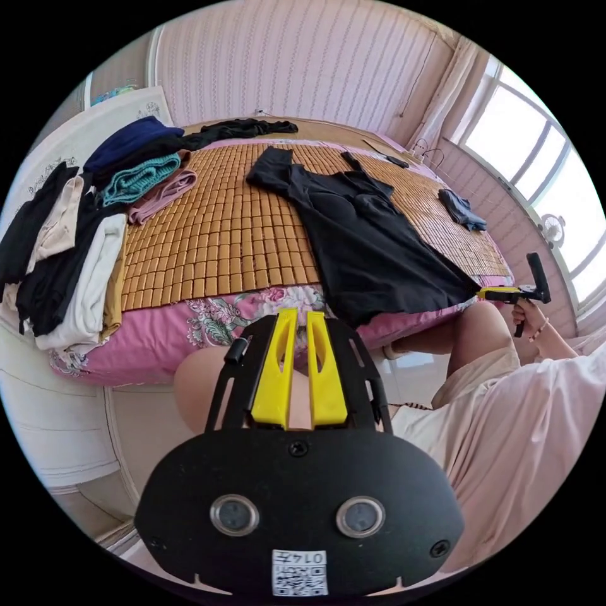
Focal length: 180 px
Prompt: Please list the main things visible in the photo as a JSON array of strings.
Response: ["bed", "tiled mat", "black garment", "folded clothes", "gripper with yellow jaws", "person", "window", "curtain", "striped wall"]

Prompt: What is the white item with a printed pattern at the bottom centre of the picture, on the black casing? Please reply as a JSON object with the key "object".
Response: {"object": "label with a QR code"}

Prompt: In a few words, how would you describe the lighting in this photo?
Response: Bright daylight from a window

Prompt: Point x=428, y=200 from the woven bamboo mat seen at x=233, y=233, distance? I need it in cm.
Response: Best guess: 92.6 cm.

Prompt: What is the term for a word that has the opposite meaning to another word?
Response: A word with the opposite meaning to another is called an antonym.

